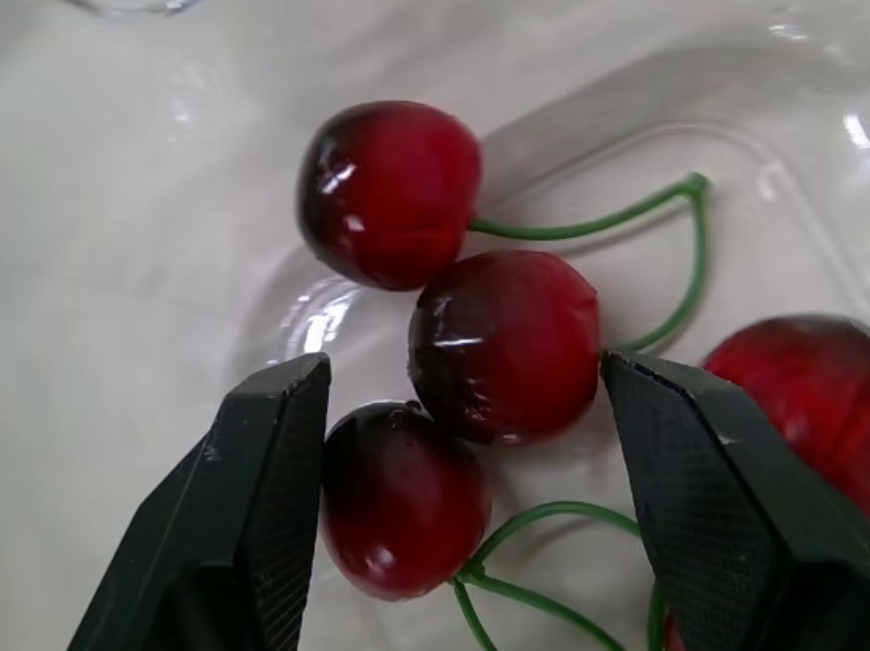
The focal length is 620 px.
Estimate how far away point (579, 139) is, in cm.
11.5
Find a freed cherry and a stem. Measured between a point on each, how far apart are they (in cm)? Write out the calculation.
Freed cherry: pixel (406, 508), depth ≈ 9.7 cm
Stem: pixel (693, 186), depth ≈ 10.9 cm
Difference across the image ≈ 7.4 cm
Depth difference = 10.9 - 9.7 = 1.2 cm
Straight-line distance = √(difference across the image² + depth difference²) = √(7.4² + 1.2²) = 7.5 cm
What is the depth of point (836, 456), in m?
0.079
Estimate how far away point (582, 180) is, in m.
0.116
